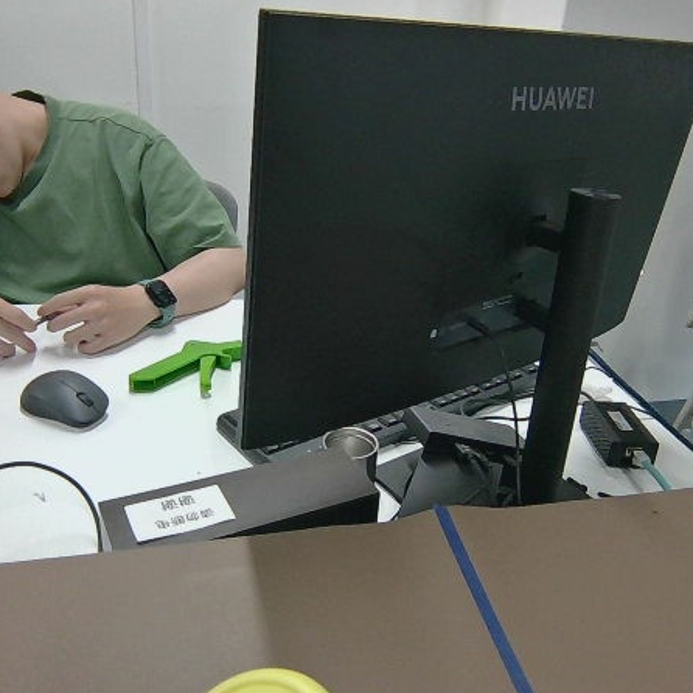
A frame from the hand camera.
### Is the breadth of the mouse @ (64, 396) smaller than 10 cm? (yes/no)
Yes.

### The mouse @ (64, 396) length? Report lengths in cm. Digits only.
9.4

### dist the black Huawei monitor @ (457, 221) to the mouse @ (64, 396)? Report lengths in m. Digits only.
0.503

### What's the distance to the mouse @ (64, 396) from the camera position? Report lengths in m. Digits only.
0.813

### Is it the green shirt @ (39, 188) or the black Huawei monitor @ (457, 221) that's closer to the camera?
black Huawei monitor

